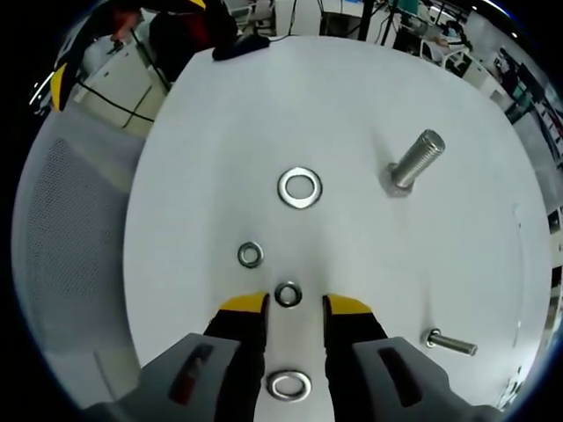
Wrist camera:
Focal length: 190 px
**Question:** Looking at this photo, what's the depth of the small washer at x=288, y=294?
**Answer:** 12.3 centimetres

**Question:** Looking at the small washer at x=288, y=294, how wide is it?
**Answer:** 1.9 centimetres

